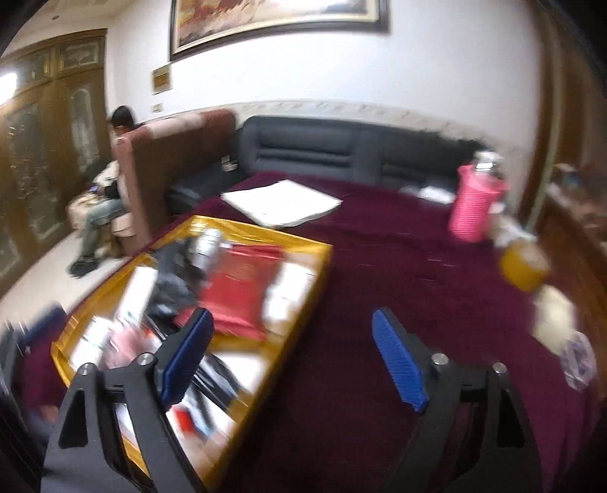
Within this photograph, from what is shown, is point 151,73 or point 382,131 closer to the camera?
point 382,131

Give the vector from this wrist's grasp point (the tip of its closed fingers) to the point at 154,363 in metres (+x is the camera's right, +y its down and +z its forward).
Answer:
(-0.051, 0.005, -0.063)

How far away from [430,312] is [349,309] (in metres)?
0.107

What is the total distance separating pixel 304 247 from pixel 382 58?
151.5 centimetres

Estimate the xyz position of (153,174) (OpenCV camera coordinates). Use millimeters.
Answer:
(-751, -408, 1063)

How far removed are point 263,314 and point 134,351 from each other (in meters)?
0.130

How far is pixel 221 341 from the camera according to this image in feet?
0.674

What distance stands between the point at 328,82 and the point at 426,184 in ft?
2.983

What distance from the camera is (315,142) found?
129.3cm

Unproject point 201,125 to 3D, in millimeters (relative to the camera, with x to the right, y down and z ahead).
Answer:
(-571, -785, 1252)

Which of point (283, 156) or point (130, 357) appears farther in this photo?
point (283, 156)

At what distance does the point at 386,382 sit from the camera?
18.4 centimetres

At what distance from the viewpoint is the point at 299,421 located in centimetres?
15.9

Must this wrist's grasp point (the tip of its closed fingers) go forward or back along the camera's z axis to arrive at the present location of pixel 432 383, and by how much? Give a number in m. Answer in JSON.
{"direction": "back", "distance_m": 0.070}

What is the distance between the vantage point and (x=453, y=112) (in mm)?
1048

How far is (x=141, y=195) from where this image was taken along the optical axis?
3.435 ft

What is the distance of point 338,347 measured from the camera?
0.726 feet

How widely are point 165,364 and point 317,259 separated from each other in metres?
0.249

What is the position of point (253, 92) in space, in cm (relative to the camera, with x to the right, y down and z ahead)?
(-28.3, -117.2, 145.0)

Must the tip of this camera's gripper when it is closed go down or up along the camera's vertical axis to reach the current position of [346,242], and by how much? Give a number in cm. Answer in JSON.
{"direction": "up", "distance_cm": 4.7}

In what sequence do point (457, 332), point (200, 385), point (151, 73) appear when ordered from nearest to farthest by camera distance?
1. point (200, 385)
2. point (457, 332)
3. point (151, 73)

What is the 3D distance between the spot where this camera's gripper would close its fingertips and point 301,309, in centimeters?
9.9

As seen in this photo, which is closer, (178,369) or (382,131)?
(178,369)

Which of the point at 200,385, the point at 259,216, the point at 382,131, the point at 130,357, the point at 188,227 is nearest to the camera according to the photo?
the point at 130,357

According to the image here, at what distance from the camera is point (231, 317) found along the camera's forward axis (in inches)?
7.77

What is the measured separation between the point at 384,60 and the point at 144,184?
1.623 metres

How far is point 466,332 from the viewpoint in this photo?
21.8 centimetres
